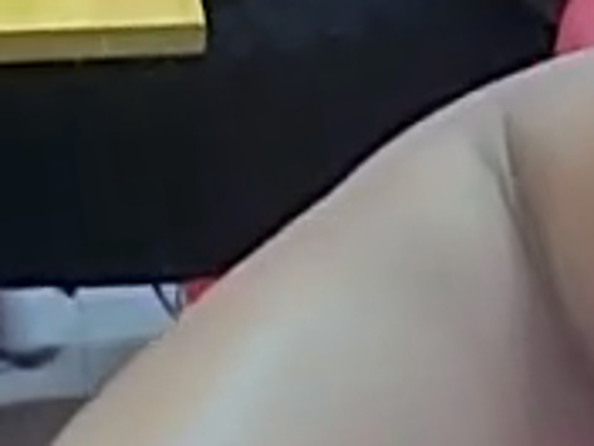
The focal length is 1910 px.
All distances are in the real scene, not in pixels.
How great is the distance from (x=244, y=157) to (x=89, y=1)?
13.2cm

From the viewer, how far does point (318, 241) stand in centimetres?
35.4

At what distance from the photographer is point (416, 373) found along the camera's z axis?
33.3cm

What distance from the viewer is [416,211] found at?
35.1 centimetres

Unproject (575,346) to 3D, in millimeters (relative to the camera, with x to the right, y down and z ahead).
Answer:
(48, 21, 344)

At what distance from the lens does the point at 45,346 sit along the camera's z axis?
1.385 m

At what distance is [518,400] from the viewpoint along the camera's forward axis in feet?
1.108

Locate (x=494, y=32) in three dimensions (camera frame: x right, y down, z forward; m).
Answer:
(0.093, -0.091, 0.921)

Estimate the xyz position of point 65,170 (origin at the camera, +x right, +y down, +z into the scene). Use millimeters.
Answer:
(-115, -26, 956)

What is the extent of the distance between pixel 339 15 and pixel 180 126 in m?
0.096

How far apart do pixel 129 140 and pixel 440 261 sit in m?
0.601

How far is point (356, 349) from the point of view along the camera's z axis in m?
0.329

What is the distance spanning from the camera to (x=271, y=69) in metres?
0.916

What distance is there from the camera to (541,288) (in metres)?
0.345

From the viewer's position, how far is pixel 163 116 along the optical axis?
0.923 metres

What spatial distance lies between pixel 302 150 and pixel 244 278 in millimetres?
615

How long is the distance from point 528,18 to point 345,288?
1.931ft
